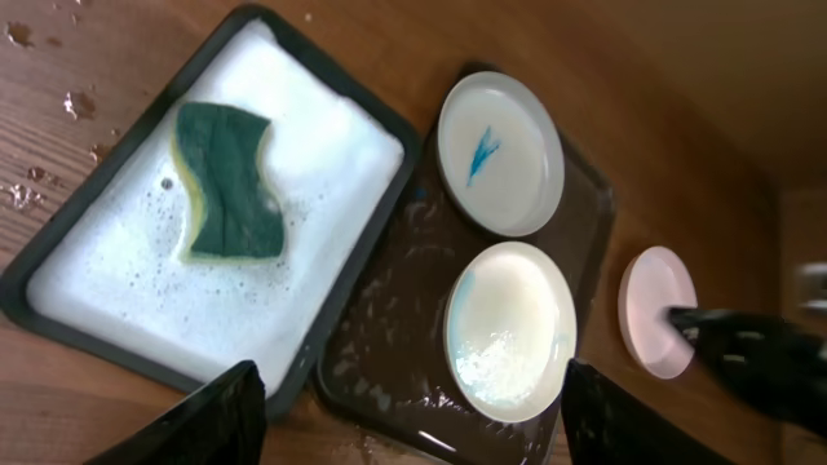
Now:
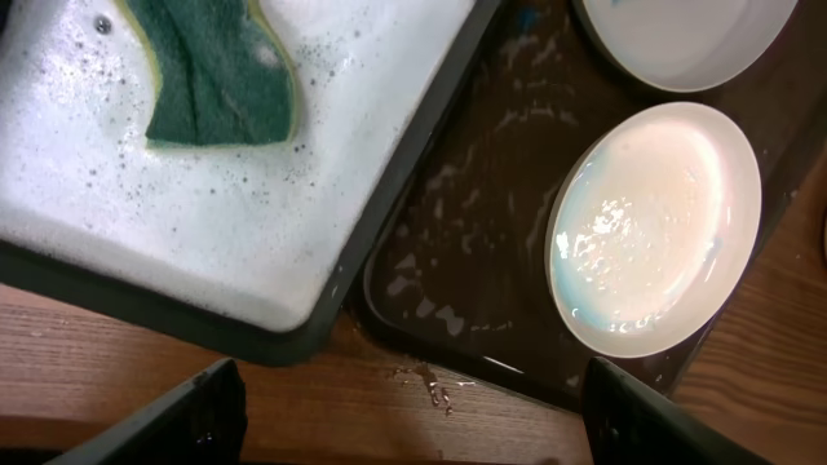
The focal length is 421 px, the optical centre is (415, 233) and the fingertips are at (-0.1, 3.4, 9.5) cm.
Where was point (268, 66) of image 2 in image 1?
[272, 211]
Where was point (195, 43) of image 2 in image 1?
[230, 196]
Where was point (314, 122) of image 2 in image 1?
[291, 248]
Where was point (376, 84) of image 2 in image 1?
[331, 226]
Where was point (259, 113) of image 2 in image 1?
[264, 238]
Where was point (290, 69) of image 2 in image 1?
[282, 214]
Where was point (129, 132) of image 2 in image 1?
[168, 249]
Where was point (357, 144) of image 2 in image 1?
[318, 262]
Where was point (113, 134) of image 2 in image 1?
[156, 250]
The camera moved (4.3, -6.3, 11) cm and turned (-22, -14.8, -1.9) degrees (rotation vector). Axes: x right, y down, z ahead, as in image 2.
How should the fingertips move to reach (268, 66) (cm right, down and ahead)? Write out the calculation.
In image 1: (272, 211)
Lens distortion: small
Corrected for the turn = (272, 211) rotated by (22, 14.8, 1.9) degrees = (383, 39)
Parallax in x = 383 - 268 = 115 px
Pixels from centre = 383 - 415 = -32 px
Depth = (focal length · move right - pixels from centre · move ahead) / parallax = (421 · 4.3 - (-32) · 11) / 115 = (1810.3 - (-352)) / 115 = 2162.3 / 115 = 18.8 cm
Right of the camera = (x - centre x) · depth / focal length = (268 - 415) · 18.8 / 421 = -6.6 cm
Down from the camera = (y - centre y) · depth / focal length = (66 - 233) · 18.8 / 421 = -7.5 cm
From the fingertips = (right, down, depth) - fingertips = (-6.6, -7.5, 18.8) - (-0.1, 3.4, 9.5) = (-6.5, -10.9, 9.3) cm
If I closed now, would that point be between the fingertips? no
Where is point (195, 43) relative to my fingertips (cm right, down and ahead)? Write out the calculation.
In image 1: (230, 196)
Lens distortion: small
Corrected for the turn = (230, 196) rotated by (22, 14.8, 1.9) degrees = (341, 23)
Parallax in x = 341 - 195 = 146 px
Pixels from centre = 341 - 415 = -74 px
Depth = (focal length · move right - pixels from centre · move ahead) / parallax = (421 · 4.3 - (-74) · 11) / 146 = (1810.3 - (-814)) / 146 = 2624.3 / 146 = 18.0 cm
Right of the camera ≈ -9.6 cm
Down from the camera ≈ -8.2 cm
From the fingertips = (right, down, depth) - fingertips = (-9.6, -8.2, 18.0) - (-0.1, 3.4, 9.5) = (-9.5, -11.6, 8.5) cm
If I closed now, would that point be between the fingertips? no
